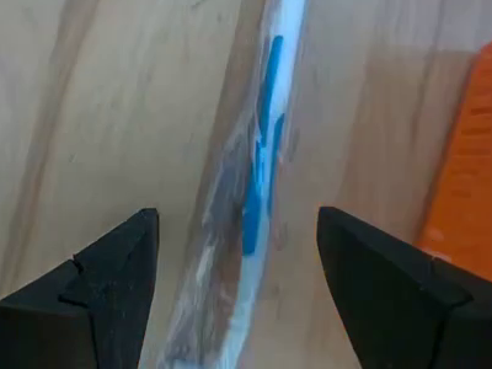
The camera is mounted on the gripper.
> Am I, at my fingertips, closer than 10 millimeters to the wrapped handle at (x=233, y=295)? Answer in JSON.
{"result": false}
